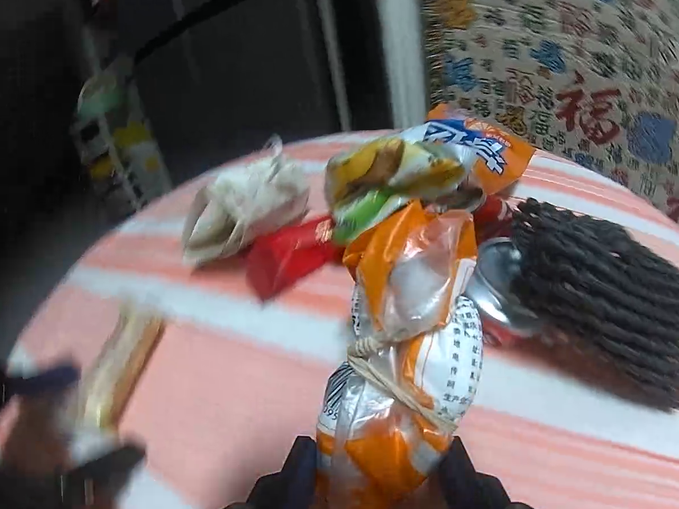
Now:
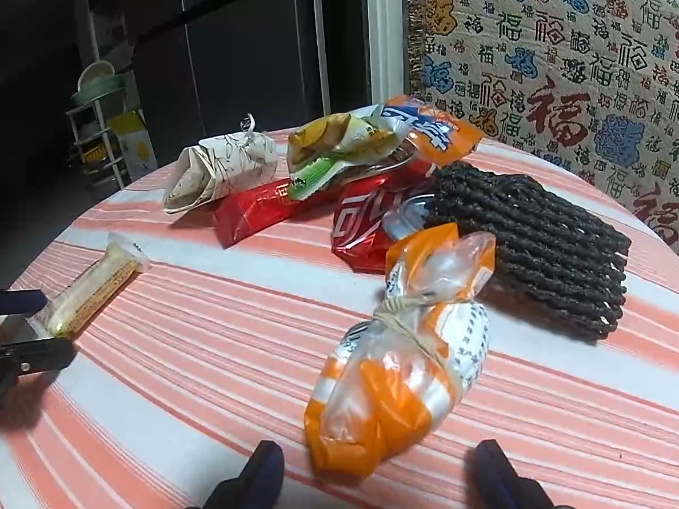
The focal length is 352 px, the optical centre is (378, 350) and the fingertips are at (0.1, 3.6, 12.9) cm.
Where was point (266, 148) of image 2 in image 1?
[294, 174]
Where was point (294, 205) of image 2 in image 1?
[339, 251]
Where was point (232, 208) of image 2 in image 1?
[266, 254]
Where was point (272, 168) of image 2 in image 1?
[304, 197]
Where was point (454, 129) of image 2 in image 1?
[506, 146]
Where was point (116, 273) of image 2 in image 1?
[140, 337]
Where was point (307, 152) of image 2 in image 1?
[354, 186]
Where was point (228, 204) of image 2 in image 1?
[260, 249]
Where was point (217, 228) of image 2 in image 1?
[250, 277]
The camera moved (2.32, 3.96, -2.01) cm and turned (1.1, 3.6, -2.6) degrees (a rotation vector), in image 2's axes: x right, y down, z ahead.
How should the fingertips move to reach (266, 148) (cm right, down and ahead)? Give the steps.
Same point in image 1: (294, 174)
Lens distortion: too large to triangulate
Estimated depth ≈ 21.6 cm
Right of the camera ≈ -8.2 cm
Down from the camera ≈ -14.7 cm
From the fingertips = (right, down, depth) - fingertips = (-8.2, -14.7, 21.6) - (0.1, 3.6, 12.9) = (-8.3, -18.3, 8.7) cm
Between the fingers? no
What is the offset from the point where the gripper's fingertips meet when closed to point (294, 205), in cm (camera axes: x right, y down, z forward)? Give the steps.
Same point in image 1: (339, 251)
Lens distortion: too large to triangulate
Estimated depth ≈ 21.4 cm
Right of the camera ≈ -5.6 cm
Down from the camera ≈ -9.5 cm
From the fingertips = (right, down, depth) - fingertips = (-5.6, -9.5, 21.4) - (0.1, 3.6, 12.9) = (-5.7, -13.1, 8.5) cm
Between the fingers? no
